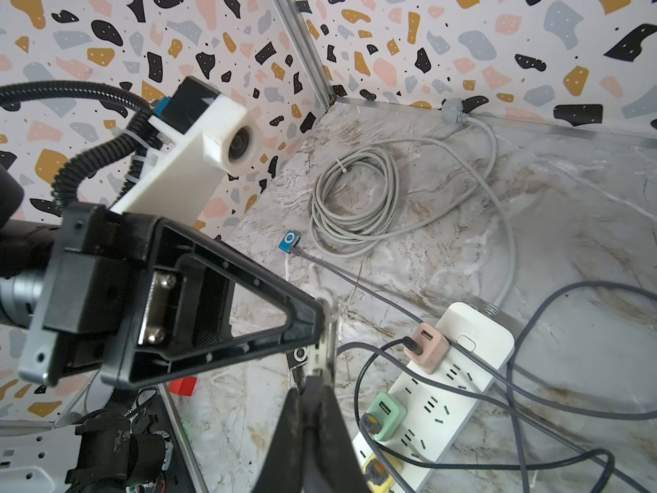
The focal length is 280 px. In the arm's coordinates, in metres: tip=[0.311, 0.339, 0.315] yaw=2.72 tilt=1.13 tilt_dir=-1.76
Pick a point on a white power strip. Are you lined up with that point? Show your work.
White power strip: pixel (440, 411)
Going straight down, the gripper lands at: (426, 438)
Offset right in the image ≈ 0.020 m
Offset up in the image ≈ 0.022 m
Image right, in the arm's axes = (cos(yaw), sin(yaw)) = (cos(2.72), sin(2.72)) = (-0.912, 0.409)
Image up, in the arm's axes = (-sin(yaw), cos(yaw)) = (-0.409, -0.912)
Move = offset right * image right + offset up * image up = 0.020 * (-0.912, 0.409) + 0.022 * (-0.409, -0.912) = (-0.027, -0.012) m
Goal = tip + move = (0.311, 0.339) + (-0.027, -0.012) = (0.284, 0.327) m
Length of the move = sqrt((-0.027)^2 + (-0.012)^2) = 0.030 m
Lined up (within 0.02 m)? 0.030 >= 0.02, so no
